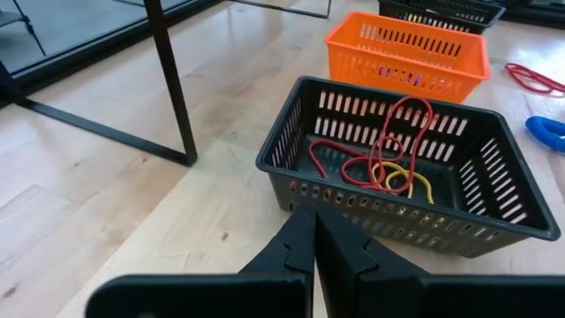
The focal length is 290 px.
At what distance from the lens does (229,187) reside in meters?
0.221

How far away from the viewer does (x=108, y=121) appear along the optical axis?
0.893 feet

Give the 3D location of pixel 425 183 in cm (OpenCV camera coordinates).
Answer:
(11.2, 1.7, 22.6)

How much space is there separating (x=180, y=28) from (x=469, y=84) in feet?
1.316

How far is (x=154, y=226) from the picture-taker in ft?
0.637

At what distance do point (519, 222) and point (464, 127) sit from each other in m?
0.088

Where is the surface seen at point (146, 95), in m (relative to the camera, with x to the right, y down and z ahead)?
(-0.149, -0.071, 0.306)

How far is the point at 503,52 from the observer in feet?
1.435

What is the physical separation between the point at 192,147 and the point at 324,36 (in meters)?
0.318

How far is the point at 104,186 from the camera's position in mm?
216

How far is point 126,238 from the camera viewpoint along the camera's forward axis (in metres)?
0.187

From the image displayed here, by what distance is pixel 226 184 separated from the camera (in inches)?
8.82

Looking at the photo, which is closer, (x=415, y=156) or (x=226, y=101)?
(x=415, y=156)

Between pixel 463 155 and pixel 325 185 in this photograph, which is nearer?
pixel 325 185

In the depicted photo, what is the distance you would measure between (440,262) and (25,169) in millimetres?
315

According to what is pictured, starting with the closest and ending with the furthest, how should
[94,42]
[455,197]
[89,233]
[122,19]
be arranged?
[89,233], [455,197], [94,42], [122,19]

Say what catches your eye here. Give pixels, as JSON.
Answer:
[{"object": "black mesh tray", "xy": [402, 163]}]

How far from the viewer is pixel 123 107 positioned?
0.289m
